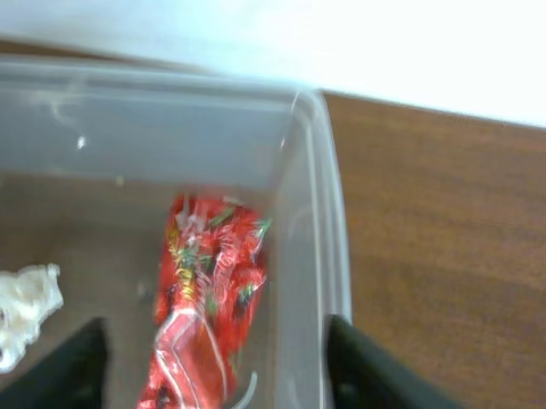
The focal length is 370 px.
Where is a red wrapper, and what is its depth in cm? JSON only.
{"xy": [212, 278], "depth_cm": 21.4}
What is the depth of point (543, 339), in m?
0.234
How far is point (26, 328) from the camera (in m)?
0.221
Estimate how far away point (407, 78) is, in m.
0.305
